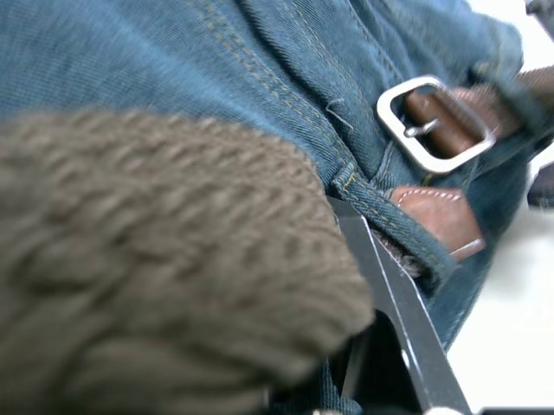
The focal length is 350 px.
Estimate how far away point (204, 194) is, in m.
0.071
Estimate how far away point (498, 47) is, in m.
0.246
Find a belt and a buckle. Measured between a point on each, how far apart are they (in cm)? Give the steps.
Belt: pixel (460, 123), depth ≈ 17.2 cm
Buckle: pixel (404, 136), depth ≈ 15.3 cm
Offset in the image plane ≈ 3.7 cm
Depth offset = 17.2 − 15.3 = 1.9 cm
Distance = √(offset in the image plane² + depth offset²) = √(3.7² + 1.9²) = 4.2 cm
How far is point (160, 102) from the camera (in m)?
0.087
